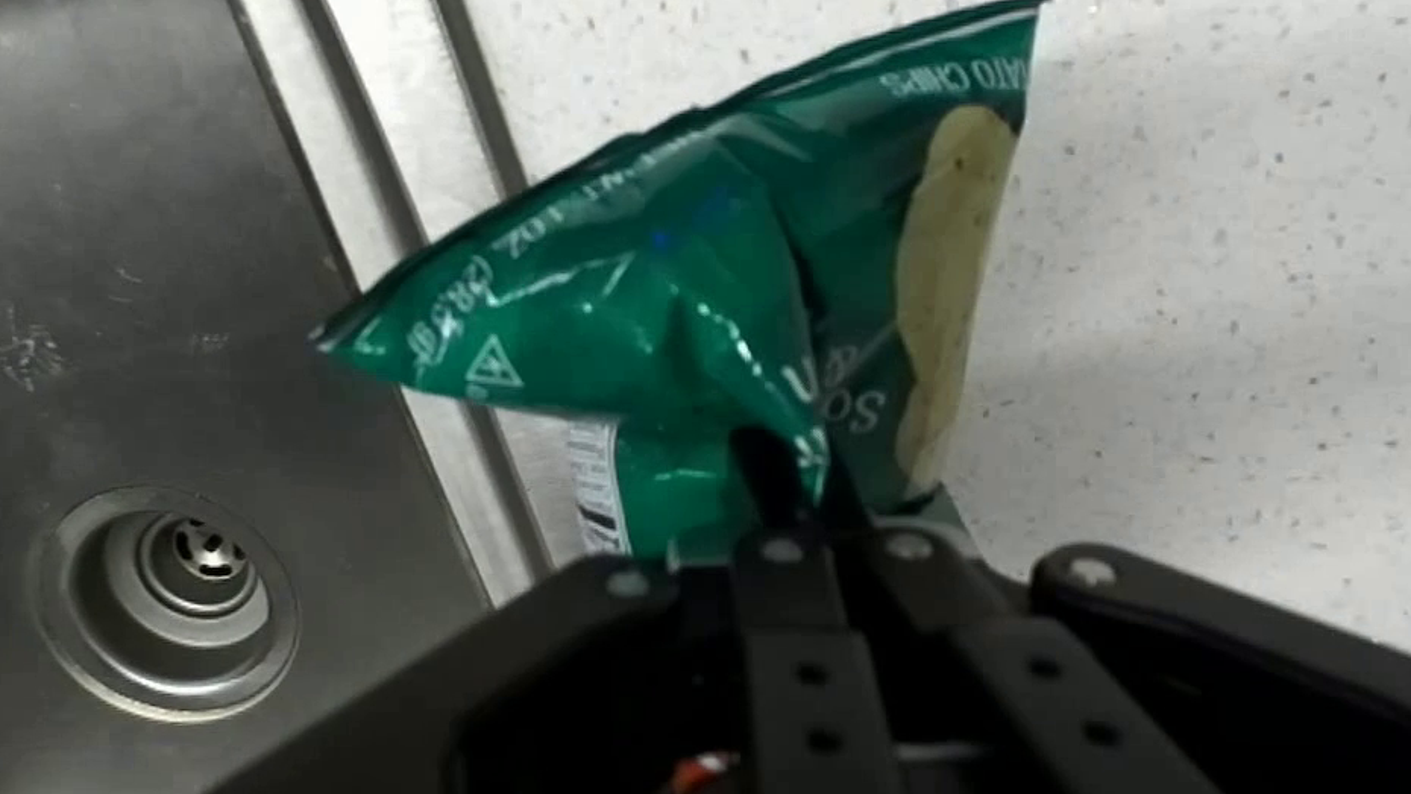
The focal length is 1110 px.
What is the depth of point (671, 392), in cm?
14.0
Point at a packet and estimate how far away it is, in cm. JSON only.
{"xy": [722, 284], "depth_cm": 13.4}
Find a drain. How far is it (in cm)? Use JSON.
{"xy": [163, 595], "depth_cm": 51.4}
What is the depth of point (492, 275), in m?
0.14
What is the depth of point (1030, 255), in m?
0.27
